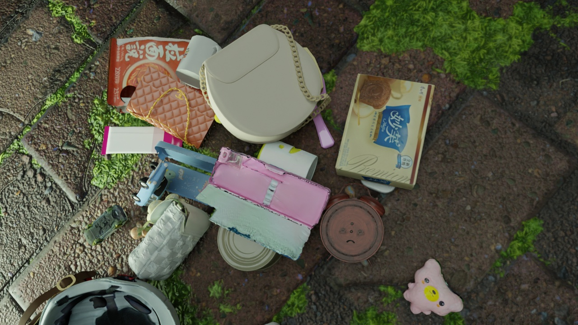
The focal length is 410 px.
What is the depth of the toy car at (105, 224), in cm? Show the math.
Endpoints: (86, 240), (123, 210)
Physical size: about 10.6 cm
Apparent size = sqrt((123 - 86)^2 + (240 - 210)^2) = 48 px
Depth = focal length * physical size / apparent size = 410 * 10.6 / 48 = 90.5 cm
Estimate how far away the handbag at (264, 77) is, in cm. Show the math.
Endpoints: (217, 118), (312, 55)
Physical size: about 22.1 cm
Apparent size = sqrt((312 - 217)^2 + (118 - 55)^2) = 114 px
Depth = focal length * physical size / apparent size = 410 * 22.1 / 114 = 79.5 cm
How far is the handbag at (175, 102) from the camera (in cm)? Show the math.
Endpoints: (135, 87), (210, 125)
Physical size: about 18.2 cm
Apparent size = sqrt((210 - 135)^2 + (125 - 87)^2) = 84 px
Depth = focal length * physical size / apparent size = 410 * 18.2 / 84 = 88.8 cm
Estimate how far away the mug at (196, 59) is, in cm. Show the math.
Endpoints: (209, 38), (184, 84)
Physical size: about 11.4 cm
Apparent size = sqrt((209 - 184)^2 + (84 - 38)^2) = 52 px
Depth = focal length * physical size / apparent size = 410 * 11.4 / 52 = 89.9 cm
